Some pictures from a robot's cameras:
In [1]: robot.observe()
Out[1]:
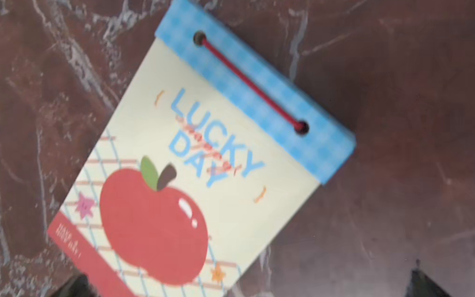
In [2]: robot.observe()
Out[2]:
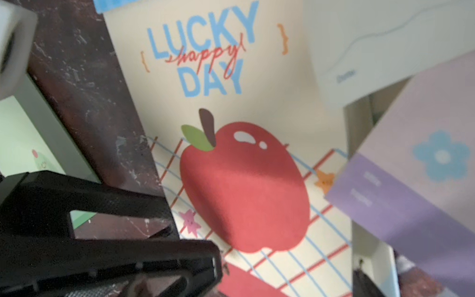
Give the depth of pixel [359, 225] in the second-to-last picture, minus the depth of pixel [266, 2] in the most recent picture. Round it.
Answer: 6 centimetres
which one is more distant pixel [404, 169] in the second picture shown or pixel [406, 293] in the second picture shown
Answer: pixel [406, 293] in the second picture shown
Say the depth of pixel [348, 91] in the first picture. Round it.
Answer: ~13 centimetres
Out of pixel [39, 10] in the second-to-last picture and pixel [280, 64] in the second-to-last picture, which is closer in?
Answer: pixel [280, 64] in the second-to-last picture
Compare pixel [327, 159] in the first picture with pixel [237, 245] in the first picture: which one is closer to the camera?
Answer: pixel [327, 159] in the first picture
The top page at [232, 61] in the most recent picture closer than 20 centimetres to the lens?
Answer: yep
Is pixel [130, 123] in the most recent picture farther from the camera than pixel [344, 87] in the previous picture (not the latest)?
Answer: yep
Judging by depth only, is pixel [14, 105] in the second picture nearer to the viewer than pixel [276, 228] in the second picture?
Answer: nope
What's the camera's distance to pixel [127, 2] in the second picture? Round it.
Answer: ~11 centimetres
